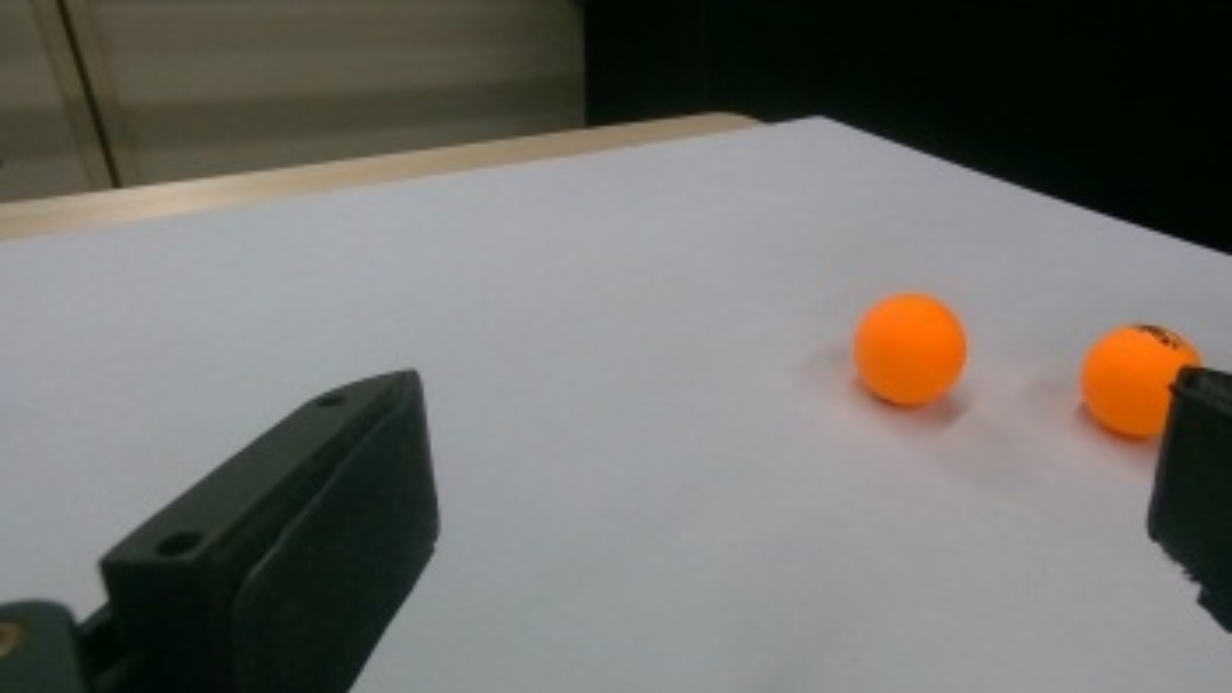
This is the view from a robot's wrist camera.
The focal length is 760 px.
What's the minimum gripper opening that fits around the orange ball located at (911, 337)?
Answer:
37mm
